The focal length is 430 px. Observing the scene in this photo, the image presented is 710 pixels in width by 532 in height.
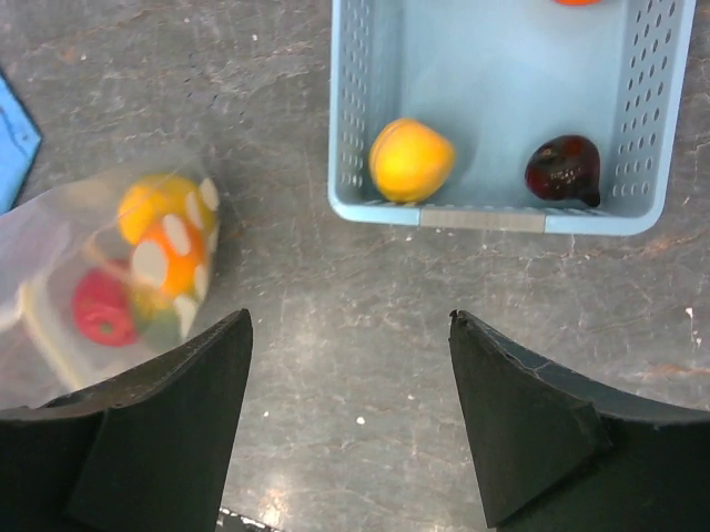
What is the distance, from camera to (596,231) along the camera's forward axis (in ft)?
0.87

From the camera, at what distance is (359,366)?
0.40m

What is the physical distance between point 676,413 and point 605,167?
316 mm

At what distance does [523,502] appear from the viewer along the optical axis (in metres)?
0.09

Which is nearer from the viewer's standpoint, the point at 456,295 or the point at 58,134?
the point at 456,295

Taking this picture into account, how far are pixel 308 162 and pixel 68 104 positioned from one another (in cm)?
27.3

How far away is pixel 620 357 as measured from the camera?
0.35 metres

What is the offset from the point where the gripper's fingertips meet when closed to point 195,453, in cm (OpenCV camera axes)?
(-3.4, 2.5, -5.4)

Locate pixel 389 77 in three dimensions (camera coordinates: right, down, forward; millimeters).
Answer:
(29, -160, 361)

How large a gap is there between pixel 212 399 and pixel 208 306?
347 mm

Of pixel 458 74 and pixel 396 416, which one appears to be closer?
pixel 458 74

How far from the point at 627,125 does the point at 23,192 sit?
58.4 cm

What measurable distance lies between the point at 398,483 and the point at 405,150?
307 millimetres

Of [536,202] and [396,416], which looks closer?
[536,202]

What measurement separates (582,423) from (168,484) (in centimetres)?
7.4

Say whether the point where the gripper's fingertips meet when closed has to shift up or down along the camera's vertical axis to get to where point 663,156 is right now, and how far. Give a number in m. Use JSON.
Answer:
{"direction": "up", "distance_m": 0.081}

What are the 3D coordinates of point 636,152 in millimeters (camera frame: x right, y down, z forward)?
(186, -76, 283)

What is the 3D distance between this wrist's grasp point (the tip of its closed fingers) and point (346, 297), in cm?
24.9

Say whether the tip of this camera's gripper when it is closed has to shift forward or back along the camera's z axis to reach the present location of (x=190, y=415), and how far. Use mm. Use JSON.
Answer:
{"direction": "back", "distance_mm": 57}

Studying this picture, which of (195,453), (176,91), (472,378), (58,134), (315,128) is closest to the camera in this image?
(195,453)

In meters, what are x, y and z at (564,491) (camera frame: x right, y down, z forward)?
(0.034, 0.037, 0.070)

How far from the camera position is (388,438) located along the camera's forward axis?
0.41 metres

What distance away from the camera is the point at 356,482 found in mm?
421

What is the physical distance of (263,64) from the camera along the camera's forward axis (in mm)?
388

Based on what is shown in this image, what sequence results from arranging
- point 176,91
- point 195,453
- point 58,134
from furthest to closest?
point 58,134, point 176,91, point 195,453

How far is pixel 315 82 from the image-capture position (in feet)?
1.24

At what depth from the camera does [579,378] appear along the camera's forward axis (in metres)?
0.09
